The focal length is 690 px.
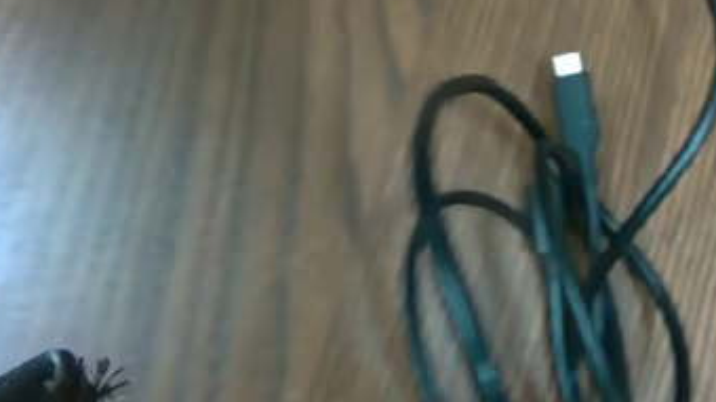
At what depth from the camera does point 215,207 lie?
216 millimetres

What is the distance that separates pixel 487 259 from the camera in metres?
0.217

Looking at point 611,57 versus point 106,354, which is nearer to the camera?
point 106,354

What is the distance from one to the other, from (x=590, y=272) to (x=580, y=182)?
2.9 cm

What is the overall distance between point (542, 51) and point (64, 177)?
15.8cm

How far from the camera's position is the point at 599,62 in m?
0.229

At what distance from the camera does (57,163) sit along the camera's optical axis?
0.217 m

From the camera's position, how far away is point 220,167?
218 mm

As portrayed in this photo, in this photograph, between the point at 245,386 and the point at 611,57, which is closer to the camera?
the point at 245,386

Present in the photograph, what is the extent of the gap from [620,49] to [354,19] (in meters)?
0.094

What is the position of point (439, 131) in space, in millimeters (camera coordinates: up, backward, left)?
(23, -223, -27)

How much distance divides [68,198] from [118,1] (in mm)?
65

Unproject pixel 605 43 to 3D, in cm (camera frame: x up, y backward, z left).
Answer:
(5.6, -23.0, -8.8)

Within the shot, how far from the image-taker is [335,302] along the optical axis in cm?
21.4

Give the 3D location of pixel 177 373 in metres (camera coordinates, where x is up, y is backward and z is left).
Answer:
(-0.049, -0.209, 0.051)

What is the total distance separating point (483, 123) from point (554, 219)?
40 millimetres

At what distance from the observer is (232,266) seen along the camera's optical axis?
8.43 inches

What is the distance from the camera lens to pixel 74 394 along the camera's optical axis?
10.0 cm

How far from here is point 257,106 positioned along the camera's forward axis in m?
0.222

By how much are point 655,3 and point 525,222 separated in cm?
9.7
